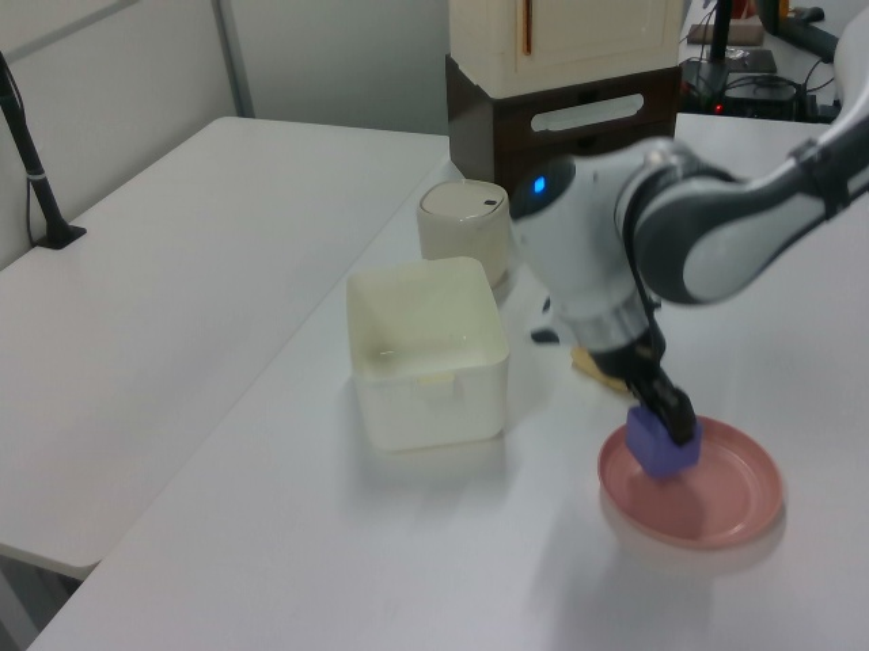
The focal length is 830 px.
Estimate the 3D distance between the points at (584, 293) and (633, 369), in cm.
11.5
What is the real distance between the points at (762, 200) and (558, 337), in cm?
24.6
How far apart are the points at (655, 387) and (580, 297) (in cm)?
14.8
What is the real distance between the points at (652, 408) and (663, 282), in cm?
23.5
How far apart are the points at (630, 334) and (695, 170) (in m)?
0.167
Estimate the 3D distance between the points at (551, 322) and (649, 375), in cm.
11.3
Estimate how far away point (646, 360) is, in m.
0.808
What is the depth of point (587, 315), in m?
0.759
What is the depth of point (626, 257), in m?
0.752
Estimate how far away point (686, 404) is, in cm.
81.2
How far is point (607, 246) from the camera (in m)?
0.722
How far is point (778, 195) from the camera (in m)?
0.631
